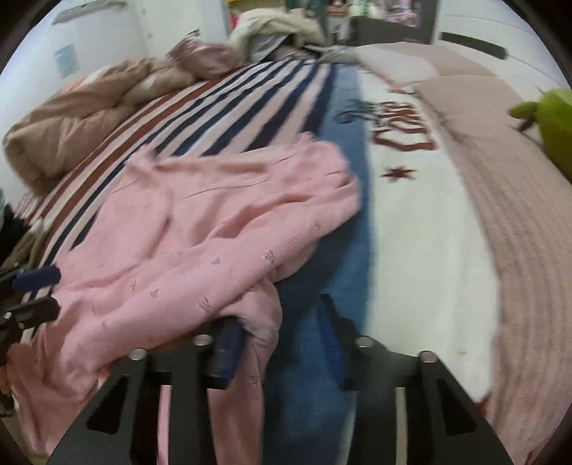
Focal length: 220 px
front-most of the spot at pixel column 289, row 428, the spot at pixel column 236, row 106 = spot at pixel column 289, row 428
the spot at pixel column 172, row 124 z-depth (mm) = 400
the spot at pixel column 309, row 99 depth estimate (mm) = 377
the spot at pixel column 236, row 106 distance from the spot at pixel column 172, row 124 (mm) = 151
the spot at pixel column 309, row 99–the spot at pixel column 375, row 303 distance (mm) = 413
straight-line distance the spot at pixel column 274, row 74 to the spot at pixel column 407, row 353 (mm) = 795
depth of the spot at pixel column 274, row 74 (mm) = 579
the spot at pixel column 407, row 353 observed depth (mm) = 110
